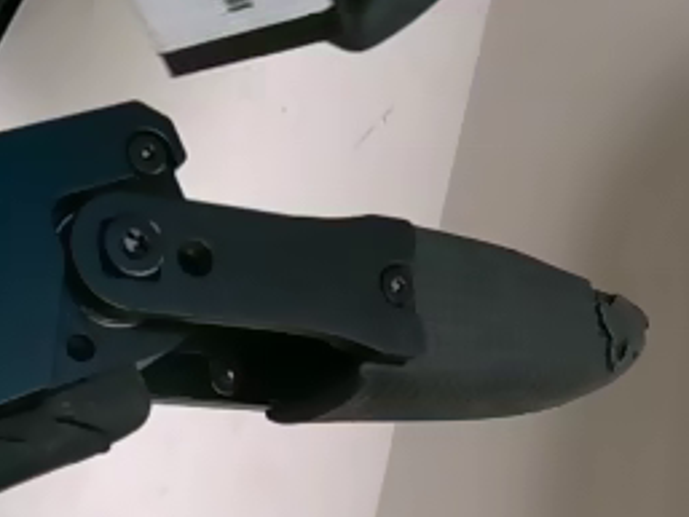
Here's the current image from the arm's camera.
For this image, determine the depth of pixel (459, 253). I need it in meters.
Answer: approximately 0.111 meters
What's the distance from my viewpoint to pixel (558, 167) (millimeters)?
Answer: approximately 866 millimeters
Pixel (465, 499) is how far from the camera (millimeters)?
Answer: approximately 721 millimeters
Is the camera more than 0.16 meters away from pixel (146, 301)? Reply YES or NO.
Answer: NO
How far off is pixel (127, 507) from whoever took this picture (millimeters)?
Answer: approximately 349 millimeters
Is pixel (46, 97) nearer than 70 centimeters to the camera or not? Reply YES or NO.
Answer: YES
